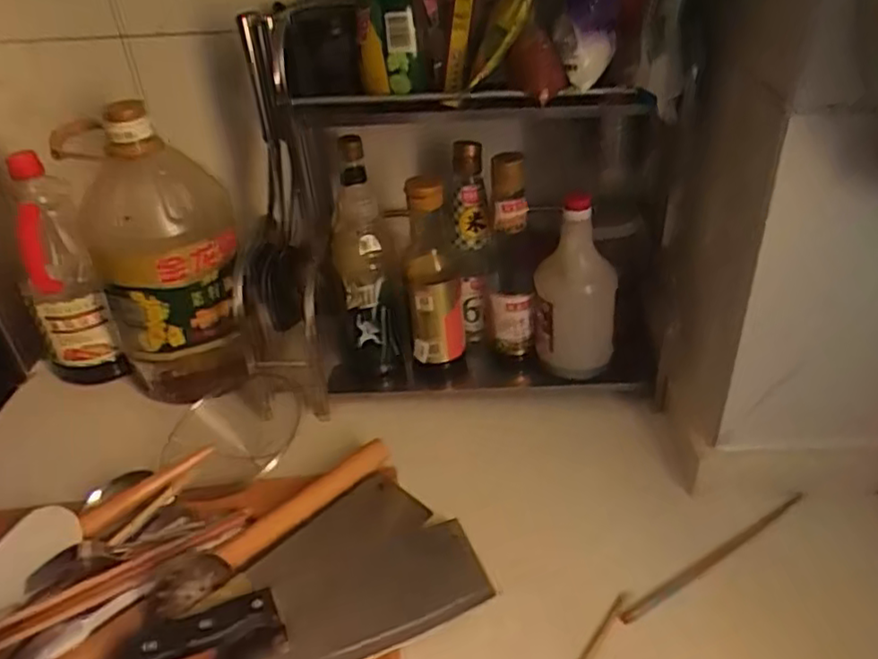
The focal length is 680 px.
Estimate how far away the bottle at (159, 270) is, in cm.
75.4
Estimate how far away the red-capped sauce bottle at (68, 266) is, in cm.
77.9
